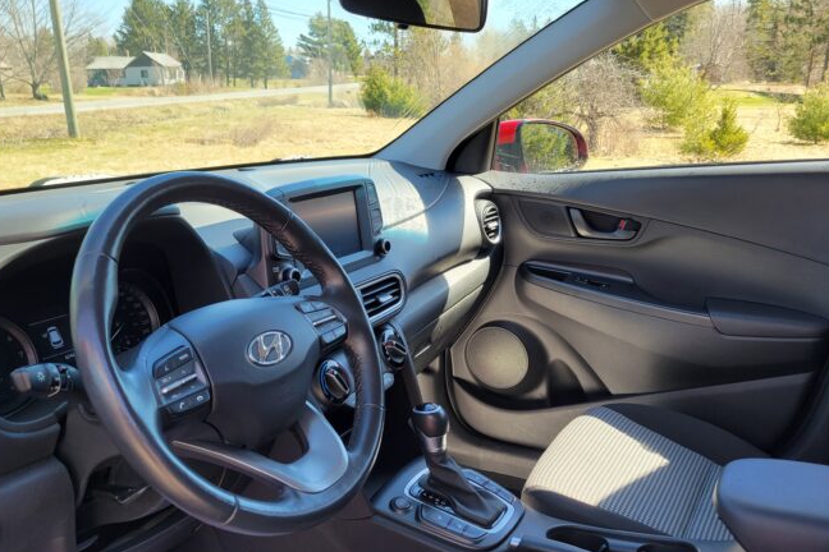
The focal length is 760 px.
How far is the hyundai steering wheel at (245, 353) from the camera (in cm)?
76.9
